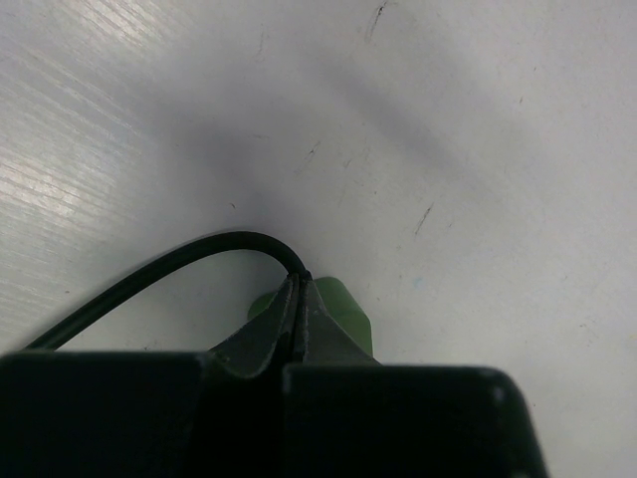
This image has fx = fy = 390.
need distance the surface at (226, 59) to the surface at (365, 214)

A straight line from the surface at (226, 59) to the surface at (365, 214) would be 8.2 cm long.

need distance the surface at (573, 51) to the surface at (300, 58)

A straight line from the surface at (573, 51) to the surface at (300, 58) would be 13.1 cm long.

need distance the surface at (556, 74) to the surface at (118, 178)

A straight line from the surface at (556, 74) to the surface at (118, 178) would be 19.2 cm long.

